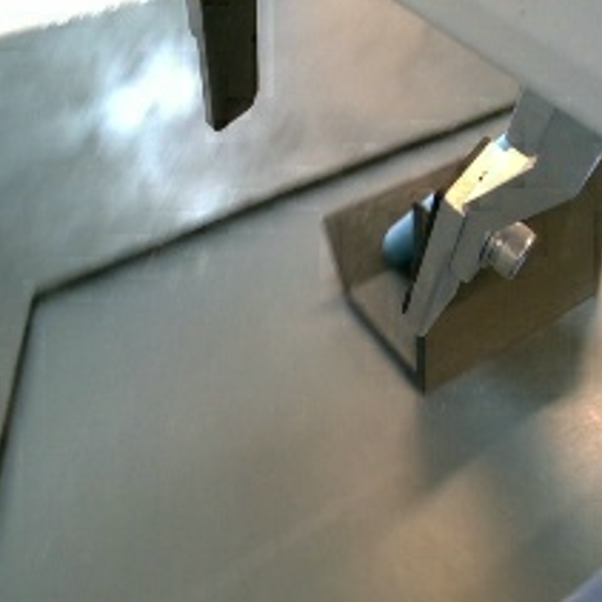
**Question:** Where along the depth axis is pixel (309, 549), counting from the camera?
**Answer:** roughly 6.9 inches

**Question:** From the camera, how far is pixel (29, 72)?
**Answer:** roughly 15.3 inches

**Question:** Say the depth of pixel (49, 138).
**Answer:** roughly 14.8 inches

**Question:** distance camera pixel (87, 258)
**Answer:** roughly 14.1 inches

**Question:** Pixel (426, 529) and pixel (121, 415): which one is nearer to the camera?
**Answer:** pixel (426, 529)

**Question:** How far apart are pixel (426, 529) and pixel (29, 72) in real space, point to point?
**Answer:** roughly 16.7 inches

